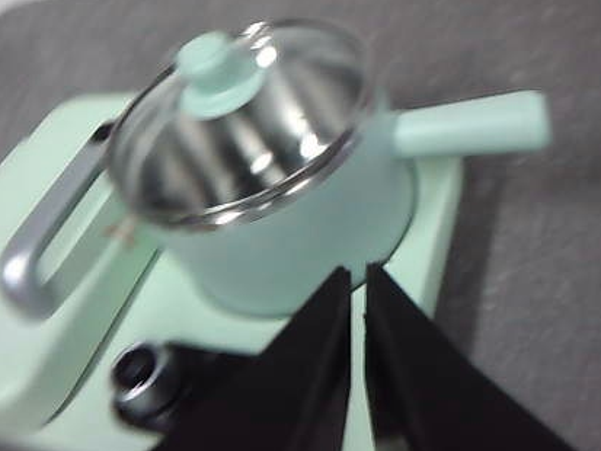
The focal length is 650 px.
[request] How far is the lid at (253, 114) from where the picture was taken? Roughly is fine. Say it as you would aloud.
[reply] Three hundred forty-three millimetres
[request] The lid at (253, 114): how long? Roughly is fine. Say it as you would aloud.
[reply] One hundred fifty millimetres
